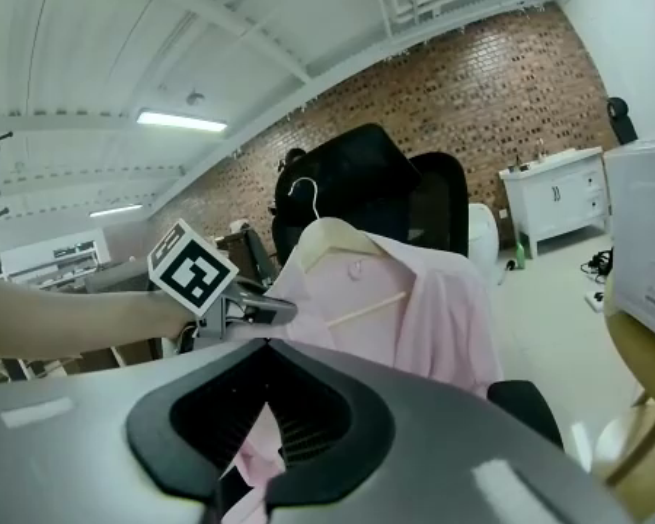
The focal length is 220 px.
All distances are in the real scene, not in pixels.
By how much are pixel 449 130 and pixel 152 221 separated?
6.48 m

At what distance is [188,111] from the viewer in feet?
6.79

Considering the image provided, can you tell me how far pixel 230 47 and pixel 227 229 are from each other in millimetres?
2817

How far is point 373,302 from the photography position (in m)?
0.31

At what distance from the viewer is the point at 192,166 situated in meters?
3.43

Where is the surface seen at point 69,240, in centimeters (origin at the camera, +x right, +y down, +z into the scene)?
(-520.7, -26.9, 254.5)

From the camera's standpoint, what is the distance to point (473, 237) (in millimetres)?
1791

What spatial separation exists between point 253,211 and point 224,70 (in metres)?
2.05

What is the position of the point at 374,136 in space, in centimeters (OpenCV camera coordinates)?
(10.7, -25.3, 41.6)

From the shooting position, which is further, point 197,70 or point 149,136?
point 149,136

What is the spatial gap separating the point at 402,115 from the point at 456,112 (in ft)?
1.91

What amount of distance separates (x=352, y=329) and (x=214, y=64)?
2702 mm

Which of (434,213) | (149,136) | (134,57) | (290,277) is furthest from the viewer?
(149,136)

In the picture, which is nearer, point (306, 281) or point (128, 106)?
point (306, 281)

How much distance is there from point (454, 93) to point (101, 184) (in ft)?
17.01

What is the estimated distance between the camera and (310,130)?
253.9 centimetres

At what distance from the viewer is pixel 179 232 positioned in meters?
0.18

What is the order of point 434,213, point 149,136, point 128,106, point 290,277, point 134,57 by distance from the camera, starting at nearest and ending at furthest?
point 290,277
point 434,213
point 134,57
point 128,106
point 149,136

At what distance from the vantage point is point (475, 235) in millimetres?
1827

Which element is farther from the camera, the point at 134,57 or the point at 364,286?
the point at 134,57

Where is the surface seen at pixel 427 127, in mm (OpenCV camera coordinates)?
(1149, -1402, 2123)

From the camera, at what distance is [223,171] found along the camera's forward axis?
320.4cm

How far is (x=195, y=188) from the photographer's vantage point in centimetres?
357.6
